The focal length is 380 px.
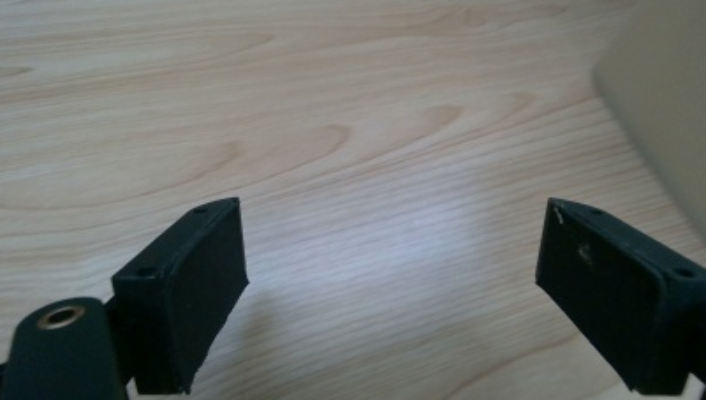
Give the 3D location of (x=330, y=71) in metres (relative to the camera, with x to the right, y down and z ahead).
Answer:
(-0.010, -0.057, 0.169)

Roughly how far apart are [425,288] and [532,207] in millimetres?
55

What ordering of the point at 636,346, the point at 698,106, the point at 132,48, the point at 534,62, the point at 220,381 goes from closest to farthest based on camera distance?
the point at 636,346, the point at 220,381, the point at 698,106, the point at 132,48, the point at 534,62

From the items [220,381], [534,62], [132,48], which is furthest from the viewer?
[534,62]

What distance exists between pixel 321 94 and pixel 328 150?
0.03 meters

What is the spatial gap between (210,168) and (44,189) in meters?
0.05

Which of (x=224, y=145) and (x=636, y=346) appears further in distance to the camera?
(x=224, y=145)

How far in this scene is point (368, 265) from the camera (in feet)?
0.41

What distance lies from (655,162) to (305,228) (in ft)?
0.47

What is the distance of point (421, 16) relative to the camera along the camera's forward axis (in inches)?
7.71

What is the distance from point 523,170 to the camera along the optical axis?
0.15 m

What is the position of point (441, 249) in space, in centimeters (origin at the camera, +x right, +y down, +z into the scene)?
(3.0, 1.7, 13.0)

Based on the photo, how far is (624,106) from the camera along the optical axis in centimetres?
16.6

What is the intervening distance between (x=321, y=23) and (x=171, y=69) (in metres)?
0.07

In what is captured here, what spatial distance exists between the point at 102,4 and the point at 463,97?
0.567ft

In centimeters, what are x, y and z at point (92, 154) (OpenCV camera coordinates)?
(-9.3, -1.6, 13.5)

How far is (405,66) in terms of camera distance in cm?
17.5

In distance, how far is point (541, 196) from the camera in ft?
0.48

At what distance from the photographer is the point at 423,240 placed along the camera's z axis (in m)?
0.13

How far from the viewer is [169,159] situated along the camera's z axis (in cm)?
13.7

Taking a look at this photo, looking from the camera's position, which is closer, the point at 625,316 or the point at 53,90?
the point at 625,316

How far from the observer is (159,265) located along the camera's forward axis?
6.4cm
